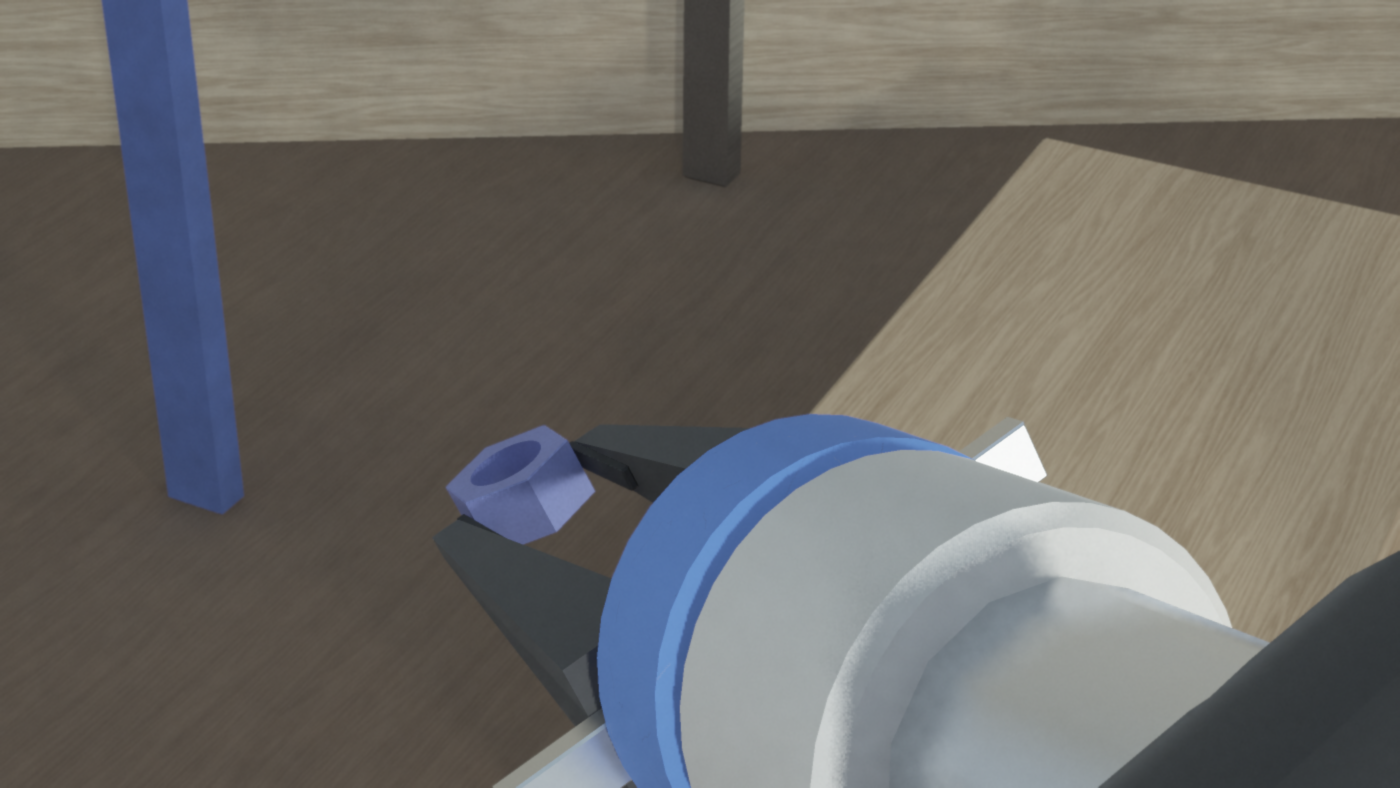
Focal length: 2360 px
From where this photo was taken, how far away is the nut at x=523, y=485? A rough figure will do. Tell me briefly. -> Estimated at 0.49 m.
